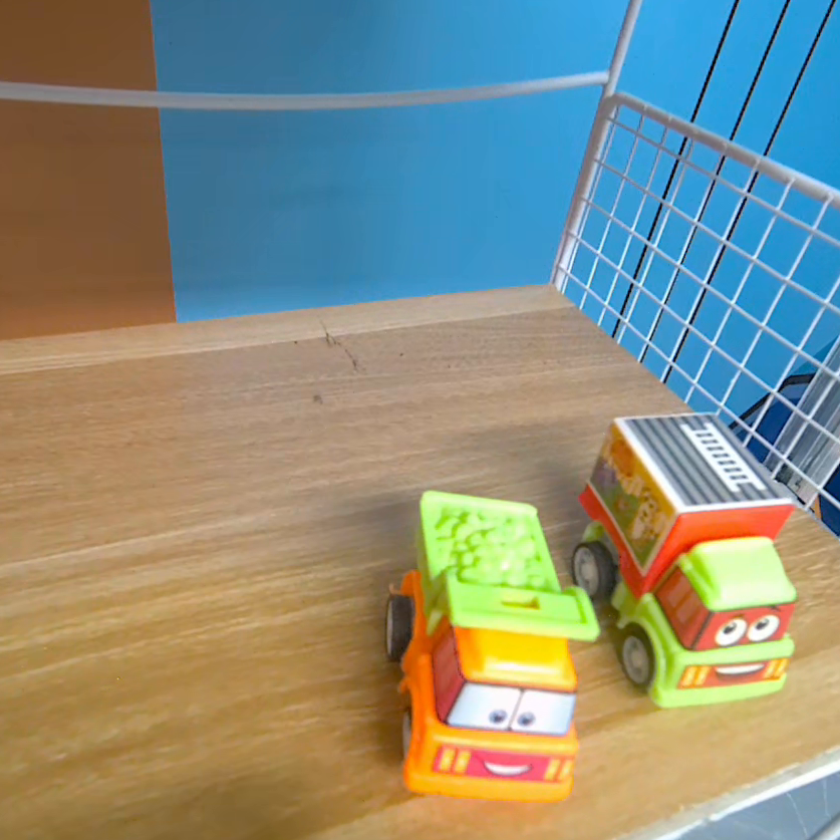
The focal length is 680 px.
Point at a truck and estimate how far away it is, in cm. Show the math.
Pixel: (481, 613)
Edges: (468, 796), (508, 501)
Apparent size = √((508 − 468)² + (796 − 501)²) = 298 px
True size ≈ 5.3 cm
Depth = focal length × true size / apparent size = 680 × 5.3 / 298 = 12.1 cm
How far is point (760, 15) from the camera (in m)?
0.394
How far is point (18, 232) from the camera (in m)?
0.338
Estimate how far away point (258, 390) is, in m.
0.209
